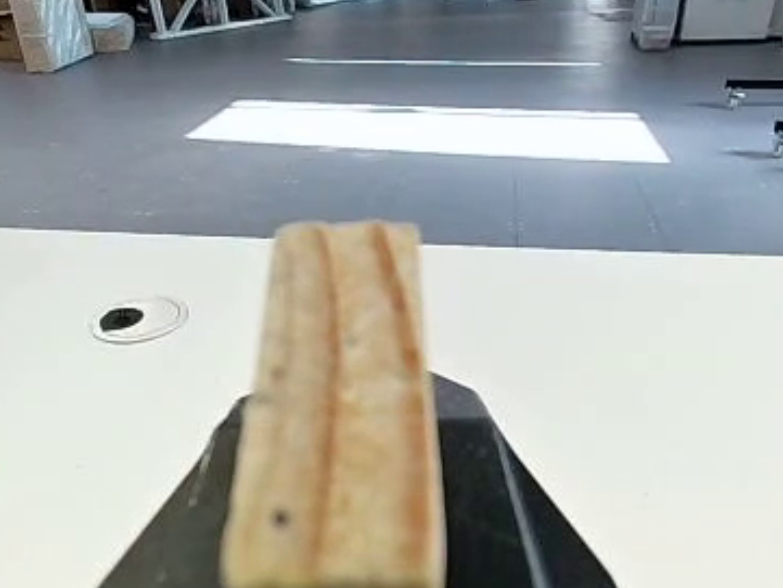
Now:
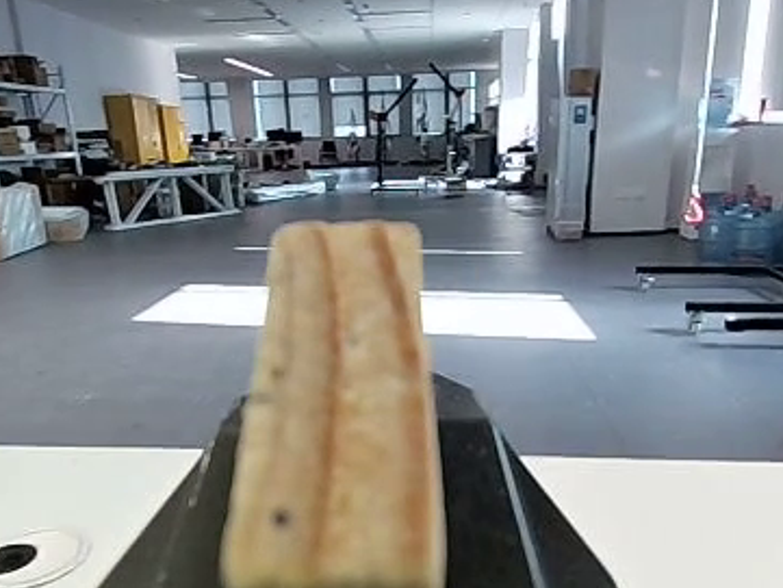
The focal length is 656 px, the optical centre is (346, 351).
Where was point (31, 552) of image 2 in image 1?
[137, 314]
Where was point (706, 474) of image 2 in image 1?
[756, 265]
